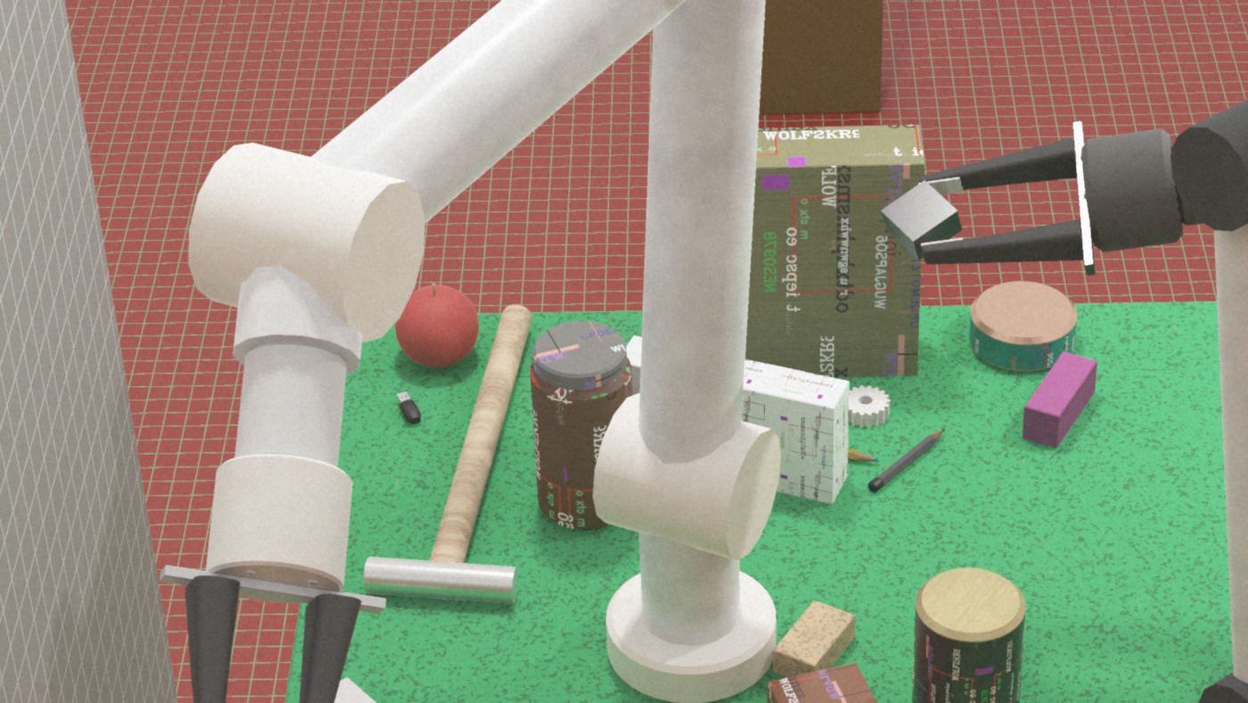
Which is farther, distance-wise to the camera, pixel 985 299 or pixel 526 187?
pixel 526 187

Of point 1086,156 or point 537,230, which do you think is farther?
point 537,230

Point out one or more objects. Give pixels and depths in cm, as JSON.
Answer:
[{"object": "jar", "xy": [574, 414], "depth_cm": 221.5}, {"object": "block", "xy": [1059, 400], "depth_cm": 234.5}]

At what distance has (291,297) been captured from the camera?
1.66m

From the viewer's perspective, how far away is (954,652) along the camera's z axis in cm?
202.8

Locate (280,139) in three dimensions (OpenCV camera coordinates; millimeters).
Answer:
(-464, -286, 4102)

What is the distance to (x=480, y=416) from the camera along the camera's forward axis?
2.36m

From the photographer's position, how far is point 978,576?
2064 mm

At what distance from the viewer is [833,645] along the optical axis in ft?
7.05

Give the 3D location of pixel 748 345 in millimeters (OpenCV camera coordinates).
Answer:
(99, -5, 2411)

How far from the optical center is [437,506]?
2316mm

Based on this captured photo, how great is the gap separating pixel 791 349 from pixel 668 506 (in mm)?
398

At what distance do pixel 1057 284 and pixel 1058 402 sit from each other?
1.46 meters

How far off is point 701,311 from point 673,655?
27.7 cm

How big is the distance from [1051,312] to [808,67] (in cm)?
167.2

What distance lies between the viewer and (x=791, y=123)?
4095mm

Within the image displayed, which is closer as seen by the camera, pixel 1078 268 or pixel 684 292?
pixel 684 292

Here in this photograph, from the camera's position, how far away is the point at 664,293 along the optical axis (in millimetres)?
1982
